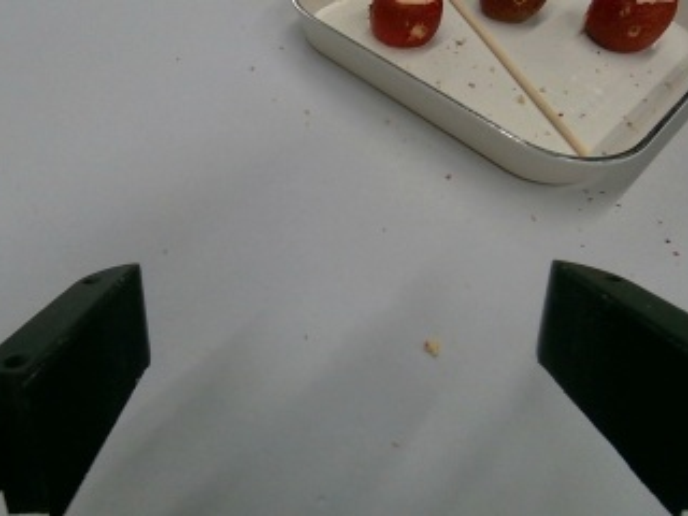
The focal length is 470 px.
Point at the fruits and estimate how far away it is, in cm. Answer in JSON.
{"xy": [405, 22], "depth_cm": 18.6}
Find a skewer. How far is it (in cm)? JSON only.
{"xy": [519, 76], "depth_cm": 18.8}
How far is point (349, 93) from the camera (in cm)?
18.5
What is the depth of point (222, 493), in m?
0.11
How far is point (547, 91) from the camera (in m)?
0.18
